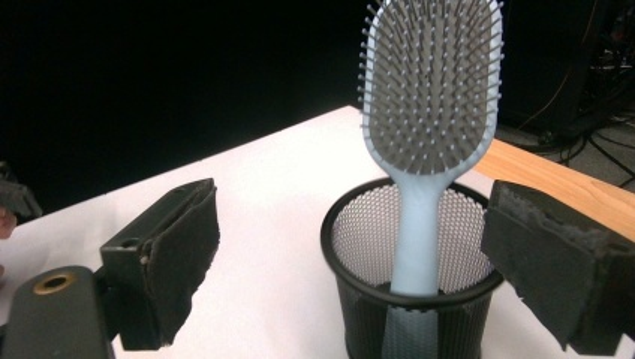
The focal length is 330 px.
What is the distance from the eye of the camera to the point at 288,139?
1.539 ft

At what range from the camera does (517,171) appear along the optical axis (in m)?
0.36

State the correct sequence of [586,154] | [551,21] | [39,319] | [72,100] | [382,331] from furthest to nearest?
1. [586,154]
2. [551,21]
3. [72,100]
4. [382,331]
5. [39,319]

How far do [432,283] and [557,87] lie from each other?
147.0cm

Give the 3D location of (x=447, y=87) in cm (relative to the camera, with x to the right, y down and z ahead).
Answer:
(6.5, -4.6, 16.2)

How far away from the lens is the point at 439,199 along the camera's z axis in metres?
0.17

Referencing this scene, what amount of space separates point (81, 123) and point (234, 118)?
237 millimetres

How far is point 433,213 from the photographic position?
17.3 cm

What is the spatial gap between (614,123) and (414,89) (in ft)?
6.14

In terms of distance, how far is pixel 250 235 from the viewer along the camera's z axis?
31.5 centimetres

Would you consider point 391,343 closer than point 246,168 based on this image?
Yes

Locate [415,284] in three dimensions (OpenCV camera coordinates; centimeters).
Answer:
(5.1, 5.5, 16.9)

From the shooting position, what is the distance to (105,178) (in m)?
0.54

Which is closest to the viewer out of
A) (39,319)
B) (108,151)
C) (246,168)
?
(39,319)

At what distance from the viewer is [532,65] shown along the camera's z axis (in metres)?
1.29

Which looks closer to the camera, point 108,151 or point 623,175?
point 108,151

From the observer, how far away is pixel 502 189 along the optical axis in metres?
0.08

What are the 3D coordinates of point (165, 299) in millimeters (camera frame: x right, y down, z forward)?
(-31, 25, 67)

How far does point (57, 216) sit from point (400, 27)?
450 mm

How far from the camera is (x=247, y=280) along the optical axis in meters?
0.27

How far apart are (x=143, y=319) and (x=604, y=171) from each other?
1639 mm

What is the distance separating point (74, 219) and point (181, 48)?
0.30m

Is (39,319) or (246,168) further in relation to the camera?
(246,168)
